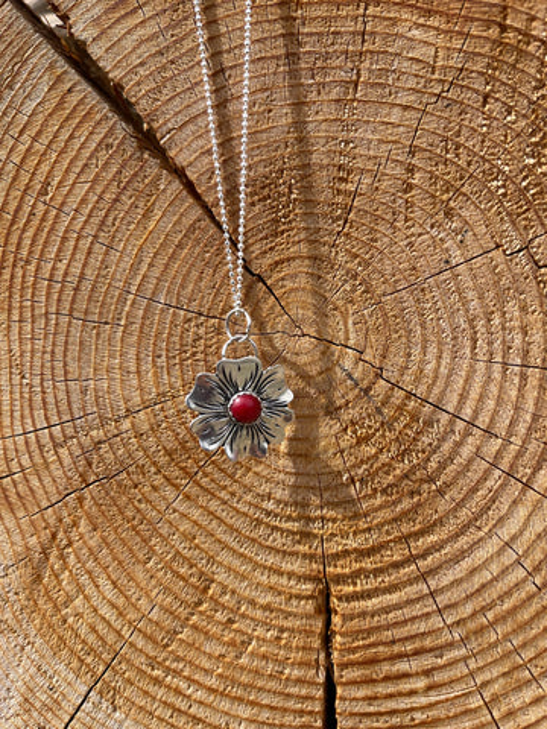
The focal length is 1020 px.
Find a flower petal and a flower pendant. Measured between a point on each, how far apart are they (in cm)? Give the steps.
Flower petal: at (239, 374), depth ≈ 19.5 cm
Flower pendant: at (240, 407), depth ≈ 19.8 cm
Difference across the image ≈ 0.7 cm
Depth difference = 19.8 - 19.5 = 0.3 cm
Total distance = sqrt(difference across the image^2 + depth difference^2) = sqrt(0.7^2 + 0.3^2) = 0.8 cm
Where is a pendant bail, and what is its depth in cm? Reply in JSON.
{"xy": [239, 333], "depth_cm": 20.0}
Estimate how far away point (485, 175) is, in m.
0.190
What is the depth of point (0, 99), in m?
0.198
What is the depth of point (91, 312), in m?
0.200
